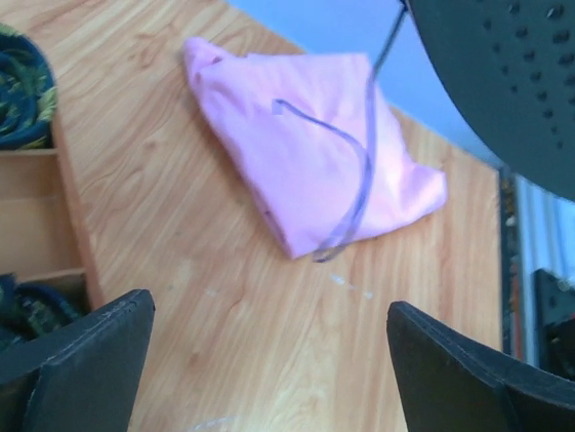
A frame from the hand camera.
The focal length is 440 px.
A stop to keep the dark grey perforated spool at column 569, row 74 from being shoved away by the gripper should go on which side of the dark grey perforated spool at column 569, row 74, left or right, in the camera's view?
Answer: Right
Laying a cloth over one half of the frame, right or left, which half leaves the dark grey perforated spool at column 569, row 74 uncovered?
Answer: Left
